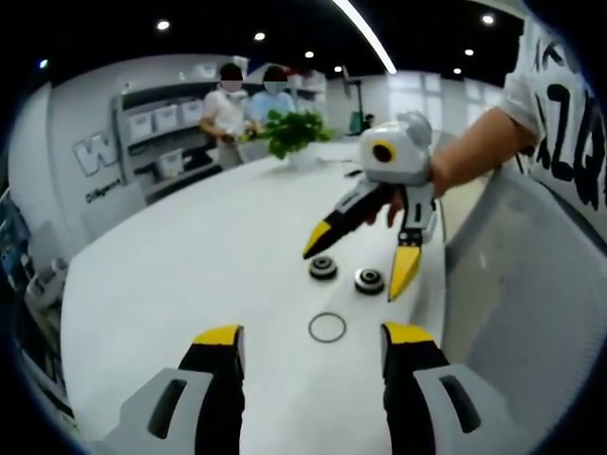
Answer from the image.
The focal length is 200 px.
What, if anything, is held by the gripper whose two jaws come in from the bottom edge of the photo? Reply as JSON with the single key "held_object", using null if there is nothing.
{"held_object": null}
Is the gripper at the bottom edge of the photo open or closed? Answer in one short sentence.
The gripper is open.
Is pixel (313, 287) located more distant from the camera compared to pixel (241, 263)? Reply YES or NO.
NO
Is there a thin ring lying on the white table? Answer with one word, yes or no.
Yes
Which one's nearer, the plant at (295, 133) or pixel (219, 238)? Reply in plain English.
Pixel (219, 238) is closer.
